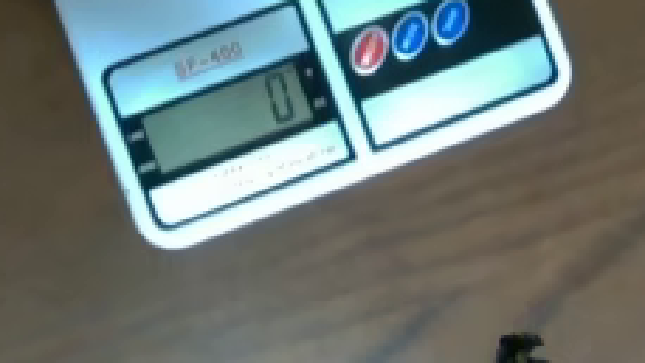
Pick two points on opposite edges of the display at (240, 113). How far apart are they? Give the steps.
True size ≈ 5.1 cm
Endpoints: (153, 145), (303, 90)
Size in pixels = √((303 - 153)² + (145 - 90)²) = 160 px
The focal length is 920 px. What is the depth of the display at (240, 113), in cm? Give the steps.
Depth = focal length × true size / size in pixels = 920 × 5.1 / 160 = 29.3 cm
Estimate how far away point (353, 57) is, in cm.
29.6
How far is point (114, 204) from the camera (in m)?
0.30
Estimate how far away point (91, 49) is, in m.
0.29
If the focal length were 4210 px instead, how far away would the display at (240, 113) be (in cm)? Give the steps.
Depth = focal length × true size / size in pixels = 4210 × 5.1 / 160 = 134.2 cm
